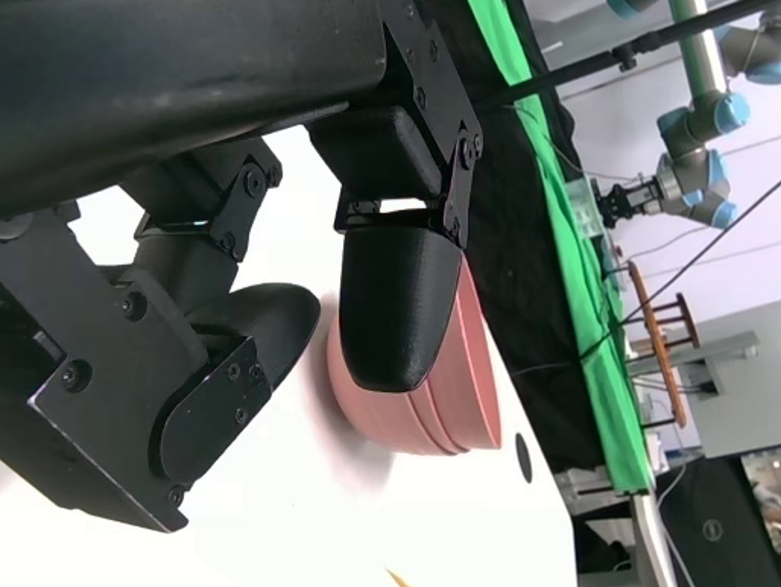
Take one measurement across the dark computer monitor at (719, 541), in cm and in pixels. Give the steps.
Actual span ≈ 20.0 cm
Opposite edges: (683, 557), (763, 523)
Span in the image = sqrt((763 - 683)^2 + (557 - 523)^2) = 87 px
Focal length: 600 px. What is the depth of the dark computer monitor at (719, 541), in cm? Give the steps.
Distance = focal length * actual span / span in the image = 600 * 20.0 / 87 = 137.9 cm
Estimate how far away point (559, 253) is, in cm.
102.9
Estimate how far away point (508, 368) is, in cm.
112.6
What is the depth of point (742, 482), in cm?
145.8
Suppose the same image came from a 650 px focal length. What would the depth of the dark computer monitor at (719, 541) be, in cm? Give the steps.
Distance = focal length * actual span / span in the image = 650 * 20.0 / 87 = 149.4 cm
